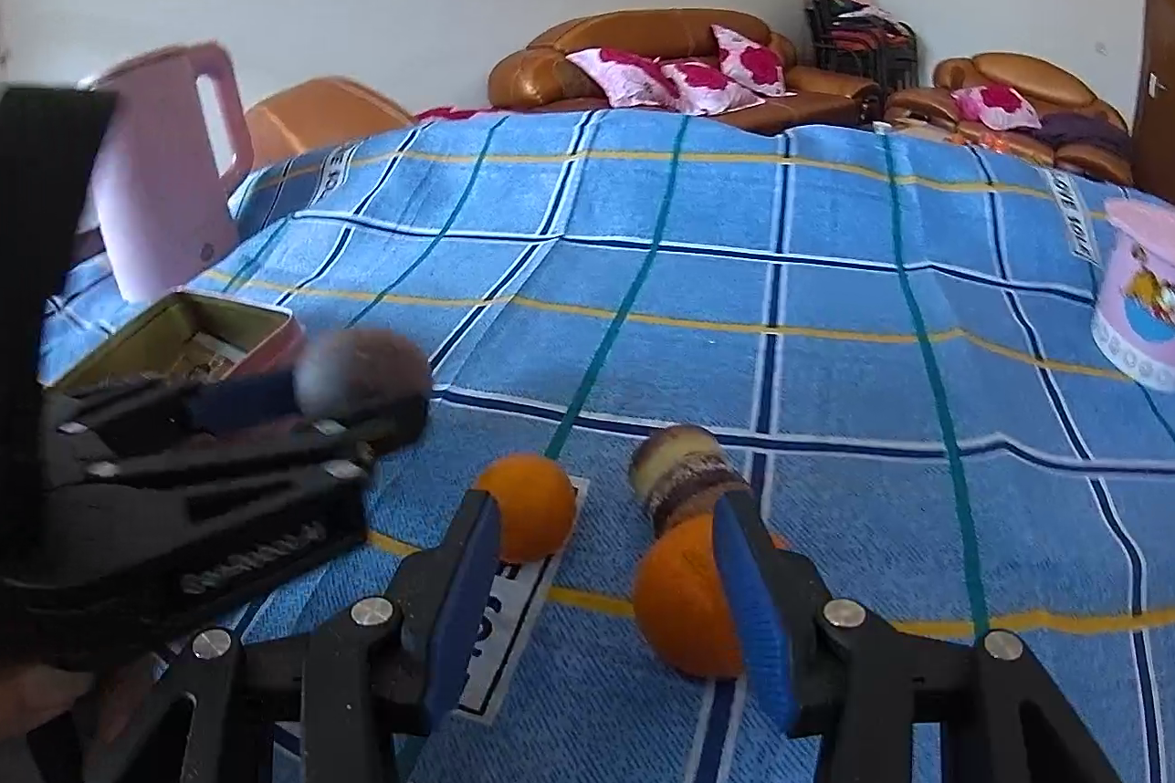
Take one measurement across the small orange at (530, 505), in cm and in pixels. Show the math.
True size ≈ 3.4 cm
Endpoints: (512, 455), (549, 555)
Size in the image = √((549 − 512)² + (555 − 455)²) = 107 px
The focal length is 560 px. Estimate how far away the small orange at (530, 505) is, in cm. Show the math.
Depth = focal length × true size / size in the image = 560 × 3.4 / 107 = 17.8 cm
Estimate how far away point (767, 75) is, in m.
2.66
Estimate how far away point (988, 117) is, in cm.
230.5
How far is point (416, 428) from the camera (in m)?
0.17
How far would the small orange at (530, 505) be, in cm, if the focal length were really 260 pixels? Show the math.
Depth = focal length × true size / size in the image = 260 × 3.4 / 107 = 8.3 cm
